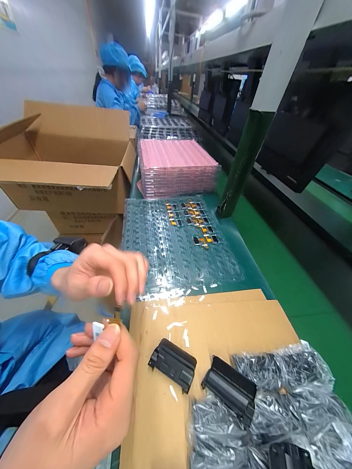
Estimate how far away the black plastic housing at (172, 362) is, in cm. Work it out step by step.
Endpoints: (153, 351), (193, 380)
Real size ≈ 8.2 cm
Size in pixels = √((193 − 153)² + (380 − 351)²) = 49 px
Focal length ≈ 160 px
Distance from the camera = focal length × real size ÷ size in pixels = 160 × 8.2 ÷ 49 = 26.8 cm
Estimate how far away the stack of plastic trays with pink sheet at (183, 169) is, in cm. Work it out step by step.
Endpoints: (140, 169), (219, 169)
Real size ≈ 36.3 cm
Size in pixels = 219 − 140 = 79 px
Distance from the camera = focal length × real size ÷ size in pixels = 160 × 36.3 ÷ 79 = 73.5 cm
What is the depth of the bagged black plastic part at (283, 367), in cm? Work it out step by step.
Endpoints: (233, 367), (328, 365)
Real size ≈ 15.8 cm
Size in pixels = √((328 − 233)² + (367 − 365)²) = 95 px
Distance from the camera = focal length × real size ÷ size in pixels = 160 × 15.8 ÷ 95 = 26.6 cm
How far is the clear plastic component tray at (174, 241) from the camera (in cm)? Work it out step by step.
Endpoints: (121, 248), (230, 249)
Real size ≈ 33.2 cm
Size in pixels = √((230 − 121)² + (249 − 248)²) = 109 px
Distance from the camera = focal length × real size ÷ size in pixels = 160 × 33.2 ÷ 109 = 48.7 cm
